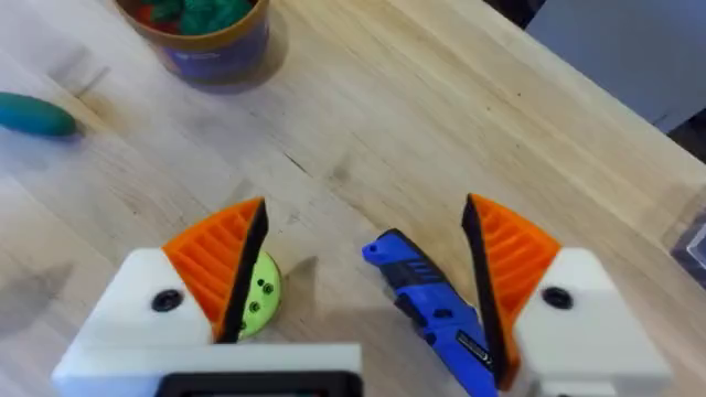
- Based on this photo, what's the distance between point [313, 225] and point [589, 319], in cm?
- 31.6cm
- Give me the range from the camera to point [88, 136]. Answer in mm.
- 412mm
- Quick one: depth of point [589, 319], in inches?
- 4.4in
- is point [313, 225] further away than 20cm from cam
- yes
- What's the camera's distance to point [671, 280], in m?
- 0.430m
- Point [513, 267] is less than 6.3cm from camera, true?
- no
